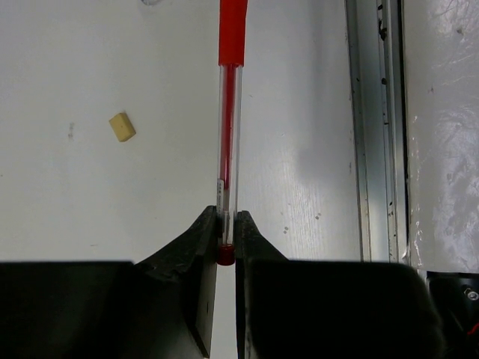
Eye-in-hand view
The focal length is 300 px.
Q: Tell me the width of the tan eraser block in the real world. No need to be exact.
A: 1 inch wide.
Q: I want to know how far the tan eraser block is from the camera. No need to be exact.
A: Estimated at 15 inches.
